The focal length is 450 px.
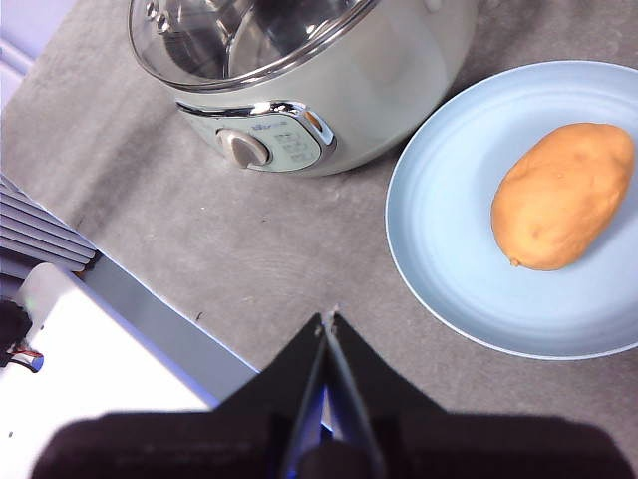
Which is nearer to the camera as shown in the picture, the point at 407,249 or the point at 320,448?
the point at 320,448

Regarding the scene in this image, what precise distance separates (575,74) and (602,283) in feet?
0.47

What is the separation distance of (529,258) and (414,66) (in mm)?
142

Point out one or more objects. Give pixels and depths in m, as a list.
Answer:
- plate (459, 250): 0.314 m

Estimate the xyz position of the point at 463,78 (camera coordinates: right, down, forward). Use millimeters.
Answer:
(110, -129, 365)

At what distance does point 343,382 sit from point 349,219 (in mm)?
274

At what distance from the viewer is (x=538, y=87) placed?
319 millimetres

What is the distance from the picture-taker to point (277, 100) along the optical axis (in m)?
0.28

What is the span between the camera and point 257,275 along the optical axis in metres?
0.39

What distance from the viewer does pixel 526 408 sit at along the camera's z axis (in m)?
0.27

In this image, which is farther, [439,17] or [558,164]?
[439,17]

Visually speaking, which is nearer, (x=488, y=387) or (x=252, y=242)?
(x=488, y=387)

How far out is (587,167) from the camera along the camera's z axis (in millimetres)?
244

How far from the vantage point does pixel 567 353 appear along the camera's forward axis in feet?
0.83

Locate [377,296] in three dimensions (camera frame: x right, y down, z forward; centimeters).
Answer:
(3.7, 4.4, 33.2)

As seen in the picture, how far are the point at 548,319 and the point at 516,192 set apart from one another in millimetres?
83

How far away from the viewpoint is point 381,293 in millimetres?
332

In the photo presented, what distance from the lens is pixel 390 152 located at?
0.37 meters
